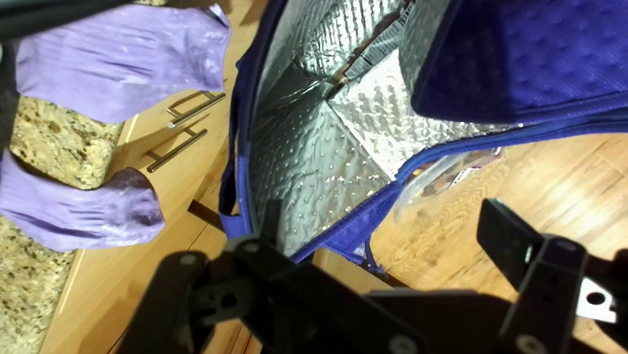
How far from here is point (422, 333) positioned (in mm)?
81

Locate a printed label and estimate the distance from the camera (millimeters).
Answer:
(378,51), 288 millimeters

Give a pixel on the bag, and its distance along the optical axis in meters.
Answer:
(314, 162), 0.282 meters

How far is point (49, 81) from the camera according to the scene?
32.9 centimetres

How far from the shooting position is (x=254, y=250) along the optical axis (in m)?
0.113

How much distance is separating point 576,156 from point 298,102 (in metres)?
1.146

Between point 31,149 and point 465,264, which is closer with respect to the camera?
point 31,149

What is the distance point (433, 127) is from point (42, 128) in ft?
1.245

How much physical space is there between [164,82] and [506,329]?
352 mm

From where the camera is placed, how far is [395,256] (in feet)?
4.911

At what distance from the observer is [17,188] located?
387mm

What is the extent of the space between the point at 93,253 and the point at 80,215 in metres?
0.157

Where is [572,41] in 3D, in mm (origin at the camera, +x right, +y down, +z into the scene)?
(132, -70, 185)

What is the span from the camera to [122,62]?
321 millimetres

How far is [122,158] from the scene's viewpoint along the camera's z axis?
508mm

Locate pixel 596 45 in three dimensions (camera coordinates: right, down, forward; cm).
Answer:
(14.2, -6.7, 18.2)

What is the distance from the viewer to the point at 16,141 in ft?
1.241

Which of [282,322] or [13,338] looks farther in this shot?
[13,338]
